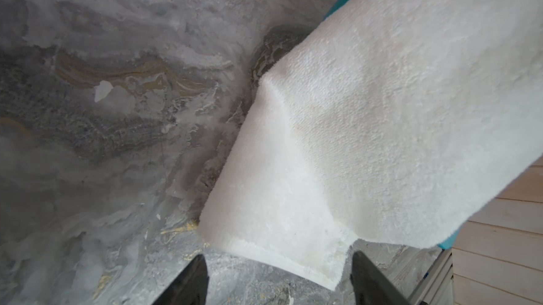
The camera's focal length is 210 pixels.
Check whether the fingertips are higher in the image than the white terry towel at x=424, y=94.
no
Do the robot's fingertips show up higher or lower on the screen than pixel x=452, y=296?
higher
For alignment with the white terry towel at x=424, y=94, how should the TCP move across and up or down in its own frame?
3.5in to the right, 2.3in up
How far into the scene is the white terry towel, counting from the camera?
roughly 4.9in
